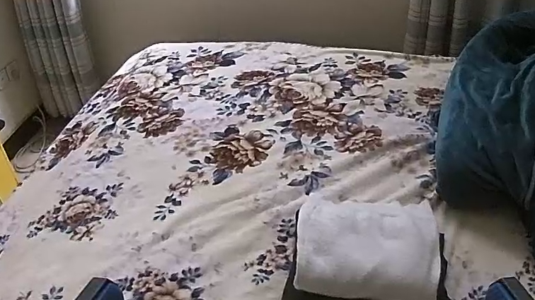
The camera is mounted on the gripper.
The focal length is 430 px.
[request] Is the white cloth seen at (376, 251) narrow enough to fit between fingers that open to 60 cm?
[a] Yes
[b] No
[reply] a
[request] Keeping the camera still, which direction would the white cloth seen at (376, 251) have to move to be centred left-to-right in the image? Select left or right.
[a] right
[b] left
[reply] b
